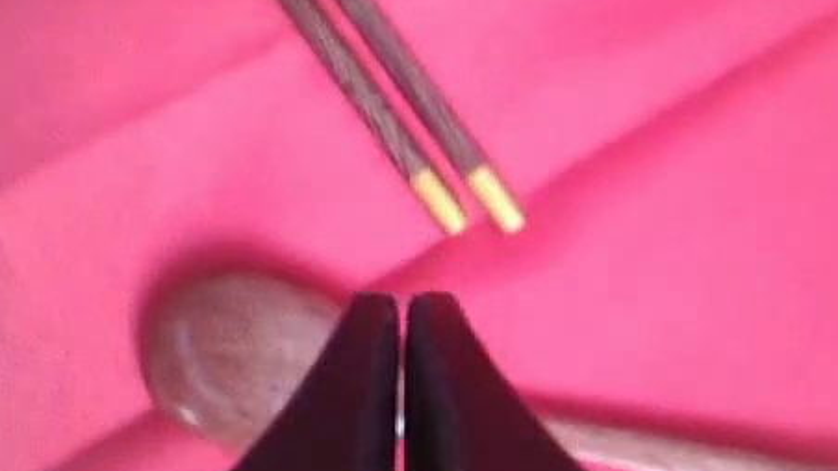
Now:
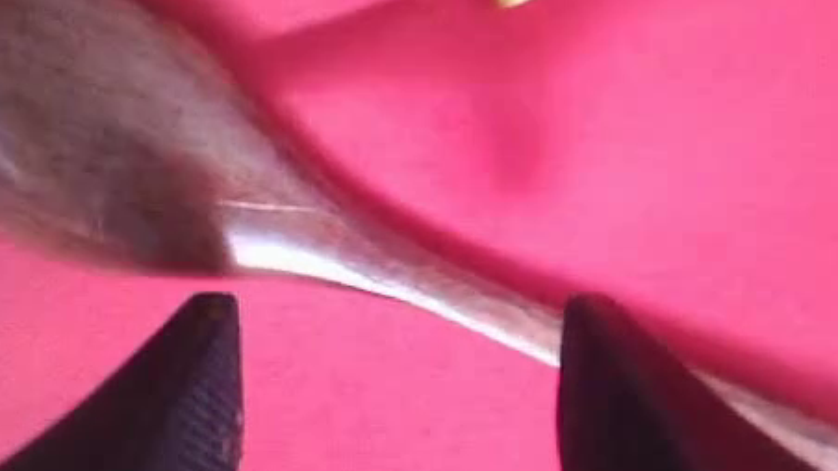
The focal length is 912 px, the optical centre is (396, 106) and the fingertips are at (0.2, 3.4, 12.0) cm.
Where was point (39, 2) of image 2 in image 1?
[224, 296]
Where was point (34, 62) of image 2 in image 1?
[227, 331]
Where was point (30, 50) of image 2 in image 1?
[224, 325]
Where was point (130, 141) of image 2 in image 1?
[294, 366]
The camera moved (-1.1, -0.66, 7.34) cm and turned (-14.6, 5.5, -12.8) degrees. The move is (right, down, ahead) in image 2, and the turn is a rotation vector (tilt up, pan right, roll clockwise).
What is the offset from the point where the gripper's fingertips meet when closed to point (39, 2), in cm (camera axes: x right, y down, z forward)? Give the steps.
In image 1: (224, 296)
Lens distortion: small
With the camera's turn undone = (224, 296) rotated by (14.6, -5.5, 12.8) degrees = (122, 11)
Parallax in x = 122 - 39 = 83 px
Pixels from centre = 122 - 396 = -274 px
Depth = (focal length × move right - pixels from centre × move ahead) / parallax = (912 × (-1.1) - (-274) × 7.34) / 83 = (-1003.2 - (-2011.16)) / 83 = 1007.96 / 83 = 12.1 cm
Right of the camera = (x - centre x) × depth / focal length = (39 - 396) × 12.1 / 912 = -4.7 cm
Down from the camera = (y - centre y) × depth / focal length = (2 - 106) × 12.1 / 912 = -1.4 cm
Offset = (right, down, depth) - fingertips = (-4.7, -1.4, 12.1) - (0.2, 3.4, 12.0) = (-4.9, -4.8, 0.1) cm
Between the fingers? no
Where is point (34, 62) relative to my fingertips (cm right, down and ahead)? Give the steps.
In image 1: (227, 331)
Lens distortion: small
With the camera's turn undone = (227, 331) rotated by (14.6, -5.5, 12.8) degrees = (120, 46)
Parallax in x = 120 - 34 = 86 px
Pixels from centre = 120 - 396 = -276 px
Depth = (focal length × move right - pixels from centre × move ahead) / parallax = (912 × (-1.1) - (-276) × 7.34) / 86 = (-1003.2 - (-2025.84)) / 86 = 1022.64 / 86 = 11.9 cm
Right of the camera = (x - centre x) × depth / focal length = (34 - 396) × 11.9 / 912 = -4.7 cm
Down from the camera = (y - centre y) × depth / focal length = (62 - 106) × 11.9 / 912 = -0.6 cm
Offset = (right, down, depth) - fingertips = (-4.7, -0.6, 11.9) - (0.2, 3.4, 12.0) = (-4.9, -4.0, -0.1) cm
Between the fingers? no
